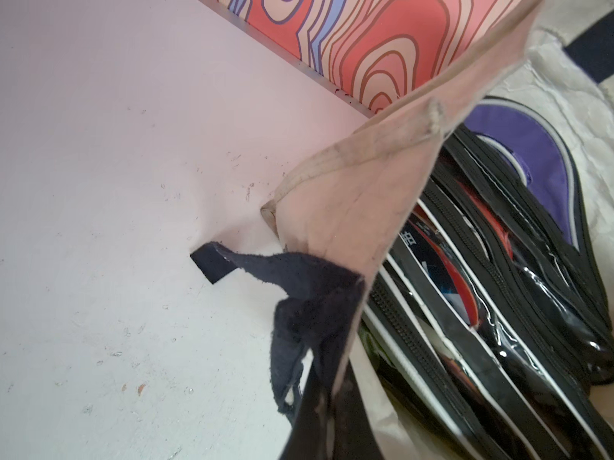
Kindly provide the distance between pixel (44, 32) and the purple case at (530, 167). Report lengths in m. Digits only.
0.495

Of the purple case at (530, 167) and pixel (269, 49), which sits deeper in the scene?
pixel (269, 49)

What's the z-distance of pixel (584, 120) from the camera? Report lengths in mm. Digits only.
186

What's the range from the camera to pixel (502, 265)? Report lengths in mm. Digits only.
178

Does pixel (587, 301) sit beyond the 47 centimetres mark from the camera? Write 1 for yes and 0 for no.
0

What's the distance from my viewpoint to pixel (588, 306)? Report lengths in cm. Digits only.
19.3

